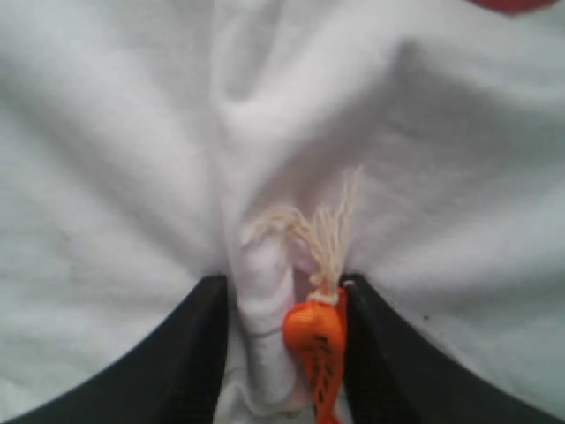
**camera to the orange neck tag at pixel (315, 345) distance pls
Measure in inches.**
About 4 inches from the camera.

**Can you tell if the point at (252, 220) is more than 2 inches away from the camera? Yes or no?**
Yes.

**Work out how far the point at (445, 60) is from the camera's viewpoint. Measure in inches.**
About 4 inches from the camera.

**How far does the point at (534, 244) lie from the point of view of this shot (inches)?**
The depth is 5 inches.

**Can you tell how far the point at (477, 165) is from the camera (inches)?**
4 inches, roughly.

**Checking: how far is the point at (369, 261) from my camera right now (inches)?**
Somewhere near 4 inches.

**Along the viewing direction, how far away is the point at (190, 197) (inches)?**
About 4 inches.

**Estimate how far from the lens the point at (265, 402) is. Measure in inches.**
Approximately 4 inches.

